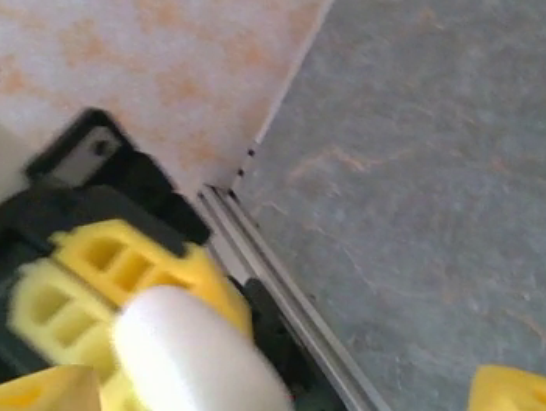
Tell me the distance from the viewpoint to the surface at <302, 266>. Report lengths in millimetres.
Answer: Around 593 mm
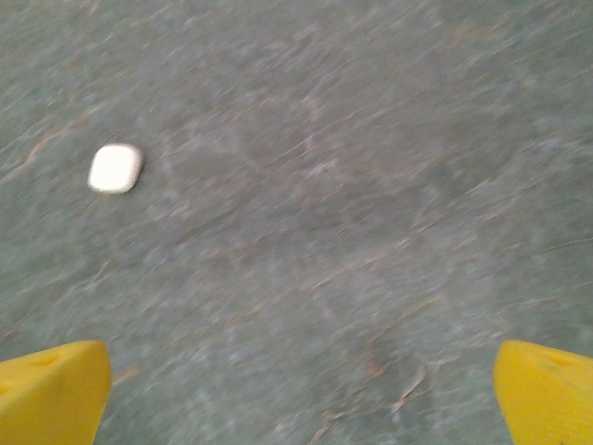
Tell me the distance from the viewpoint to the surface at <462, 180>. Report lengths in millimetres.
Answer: Around 301 mm
